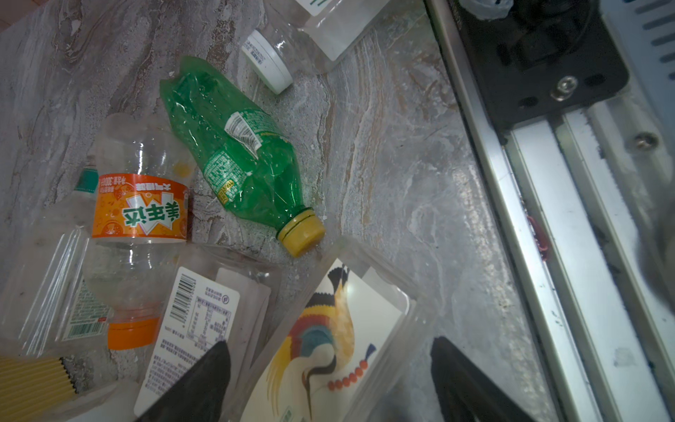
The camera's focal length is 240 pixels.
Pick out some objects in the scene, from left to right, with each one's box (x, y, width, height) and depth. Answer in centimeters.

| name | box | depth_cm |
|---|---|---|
| clear bottle white label | [63, 279, 47, 62] | 17.6 |
| clear bottle green cap | [75, 166, 23, 27] | 18.8 |
| clear bottle bird label | [92, 174, 96, 67] | 15.9 |
| clear bottle white label | [134, 267, 106, 149] | 14.8 |
| green plastic bottle | [160, 56, 165, 201] | 16.0 |
| clear bottle bird label | [240, 259, 163, 163] | 10.5 |
| clear bottle white cap | [241, 30, 52, 64] | 17.1 |
| clear bottle white label | [302, 0, 88, 62] | 17.4 |

